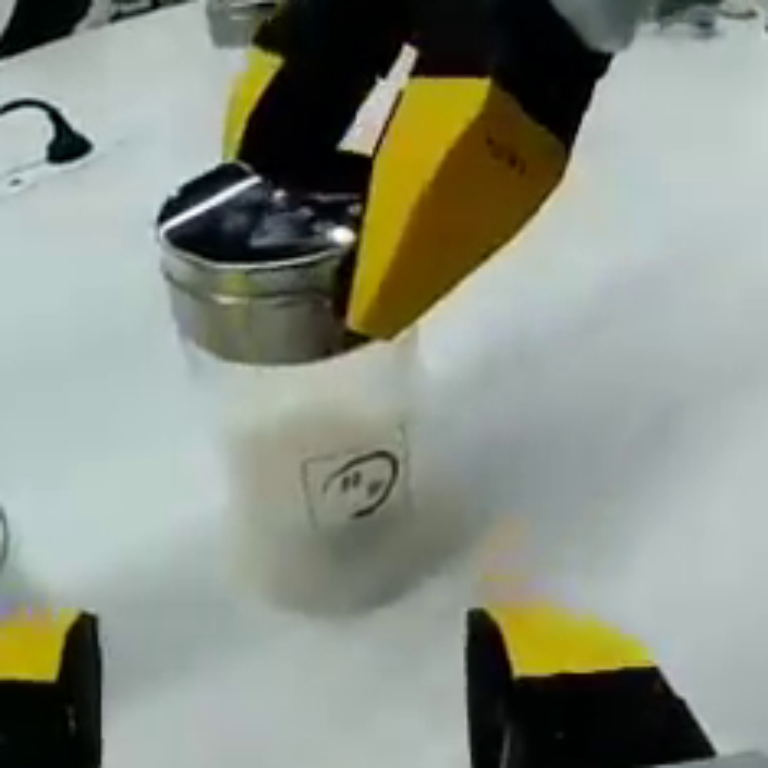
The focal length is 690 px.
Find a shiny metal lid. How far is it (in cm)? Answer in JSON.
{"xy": [256, 256], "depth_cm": 12.7}
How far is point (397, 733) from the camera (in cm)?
15.7
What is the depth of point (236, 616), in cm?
19.5
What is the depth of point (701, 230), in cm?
33.6
